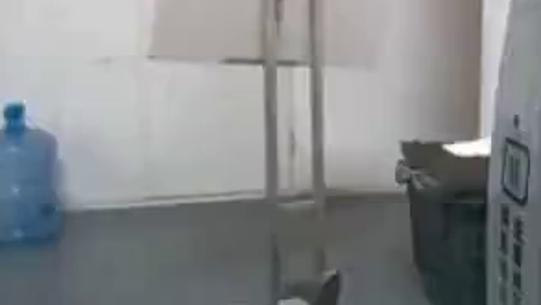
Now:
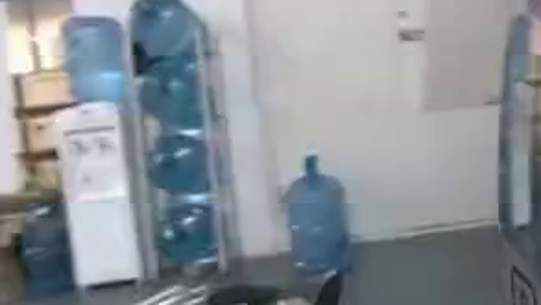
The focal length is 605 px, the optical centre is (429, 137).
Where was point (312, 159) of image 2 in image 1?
[18, 108]
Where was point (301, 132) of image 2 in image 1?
[5, 71]
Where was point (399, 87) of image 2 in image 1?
[140, 38]
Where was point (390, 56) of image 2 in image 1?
[132, 0]
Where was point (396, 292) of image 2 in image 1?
[107, 266]
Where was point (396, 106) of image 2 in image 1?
[134, 58]
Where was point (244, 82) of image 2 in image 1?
out of view
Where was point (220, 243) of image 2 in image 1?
out of view
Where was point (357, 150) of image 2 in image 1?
[80, 103]
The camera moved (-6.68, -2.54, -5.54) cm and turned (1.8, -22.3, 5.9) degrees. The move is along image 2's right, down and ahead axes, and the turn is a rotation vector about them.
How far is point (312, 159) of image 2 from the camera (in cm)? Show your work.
Match in image 1: (18, 108)
Lens distortion: too large to triangulate
Depth by eye ≈ 289.0 cm
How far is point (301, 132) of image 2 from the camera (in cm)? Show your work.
Match in image 1: (5, 71)
Lens distortion: too large to triangulate
Depth by eye ≈ 320.3 cm
